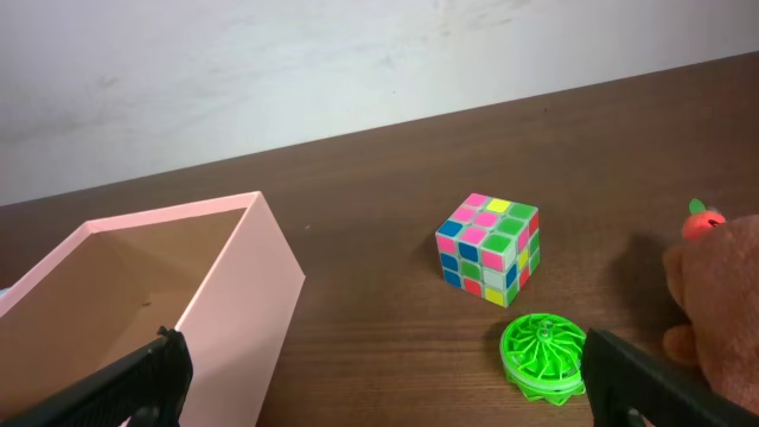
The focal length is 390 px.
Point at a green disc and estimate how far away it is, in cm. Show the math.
Position in the image: (544, 355)
Endpoints: (542, 313), (542, 399)
Span in the image = 399 − 313 = 86 px
True span ≈ 5.1 cm
Depth = focal length × true span ÷ span in the image = 390 × 5.1 ÷ 86 = 23.1 cm
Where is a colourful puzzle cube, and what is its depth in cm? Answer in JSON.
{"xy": [489, 247], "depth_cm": 26.3}
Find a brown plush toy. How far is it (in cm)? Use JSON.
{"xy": [718, 301], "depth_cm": 19.6}
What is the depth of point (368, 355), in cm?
28.5
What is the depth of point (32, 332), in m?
0.303
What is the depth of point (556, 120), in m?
0.490
